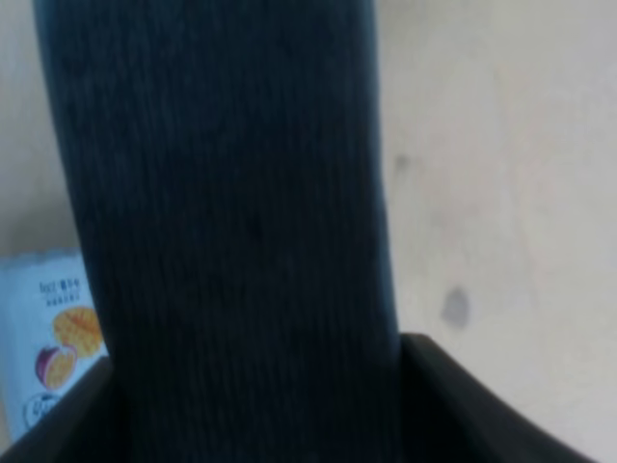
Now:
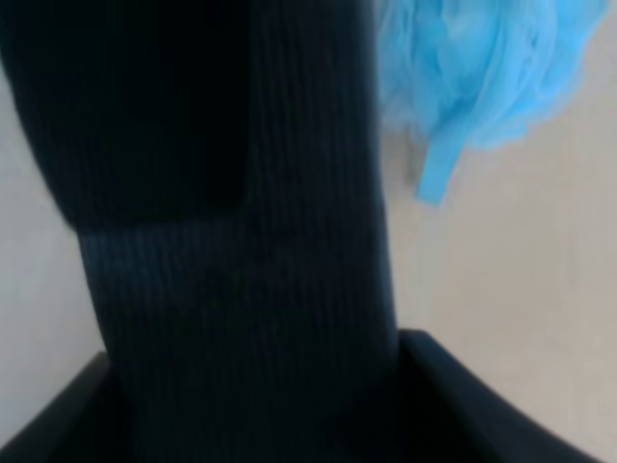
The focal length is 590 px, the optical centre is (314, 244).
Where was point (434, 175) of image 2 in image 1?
out of view
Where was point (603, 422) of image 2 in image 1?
[531, 128]
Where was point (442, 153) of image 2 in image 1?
out of view
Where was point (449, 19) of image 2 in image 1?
out of view
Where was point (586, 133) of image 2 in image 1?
out of view
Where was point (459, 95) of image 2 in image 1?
out of view
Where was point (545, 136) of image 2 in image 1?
out of view
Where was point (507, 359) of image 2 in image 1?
[399, 71]
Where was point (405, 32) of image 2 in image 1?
out of view
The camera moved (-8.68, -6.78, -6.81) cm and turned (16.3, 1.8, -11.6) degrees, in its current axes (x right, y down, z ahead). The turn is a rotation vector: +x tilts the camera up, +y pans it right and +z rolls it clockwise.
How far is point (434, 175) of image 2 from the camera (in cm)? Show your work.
In image 1: out of view, so can't triangulate
Depth by eye ≈ 36.3 cm
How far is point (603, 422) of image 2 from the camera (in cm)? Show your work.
In image 1: (531, 128)
Lens distortion: small
Without the rotation = (531, 128) rotated by (-16.3, -1.8, 11.6) degrees = (511, 340)
Shift in x = 511 − 603 = -92 px
Pixels from centre = 511 − 314 = 197 px
Depth = (focal length × move right − pixels from centre × move ahead) ÷ shift = (590 × (-8.68) − 197 × (-6.81)) ÷ (-92) = (-5121.2 − (-1341.57)) ÷ (-92) = -3779.63 ÷ (-92) = 41.1 cm
